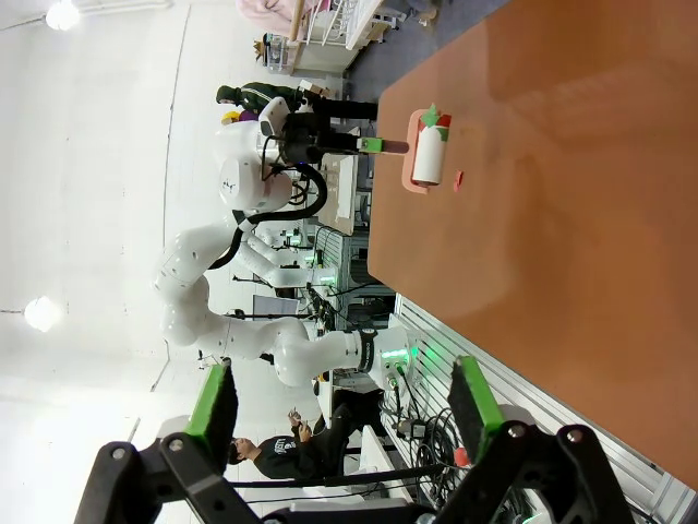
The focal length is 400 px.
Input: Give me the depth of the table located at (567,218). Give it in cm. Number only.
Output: 46.4
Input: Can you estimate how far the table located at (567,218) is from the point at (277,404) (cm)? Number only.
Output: 313.9
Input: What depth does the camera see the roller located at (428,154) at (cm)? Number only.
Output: 59.0
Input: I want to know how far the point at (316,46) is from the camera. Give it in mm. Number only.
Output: 3347
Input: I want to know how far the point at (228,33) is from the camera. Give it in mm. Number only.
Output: 3295
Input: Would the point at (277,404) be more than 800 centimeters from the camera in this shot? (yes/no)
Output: no
